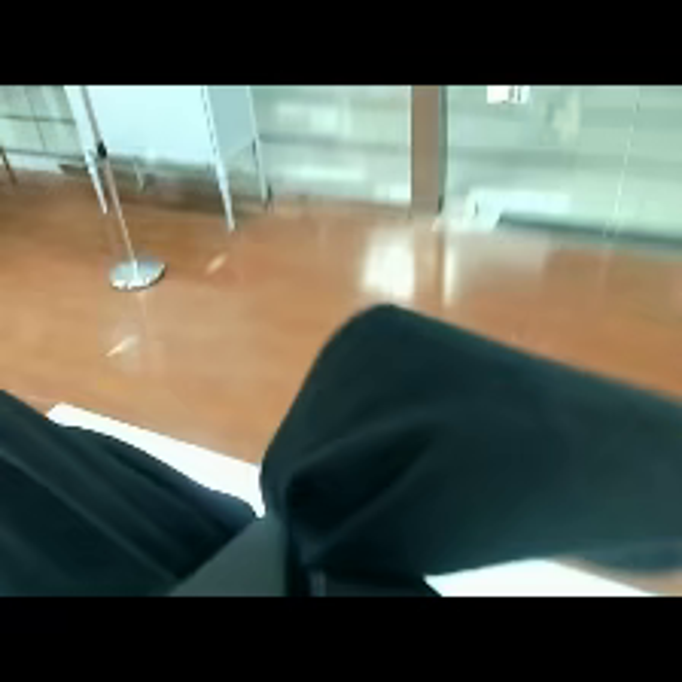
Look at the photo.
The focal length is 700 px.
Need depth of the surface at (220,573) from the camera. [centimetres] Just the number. 14.0
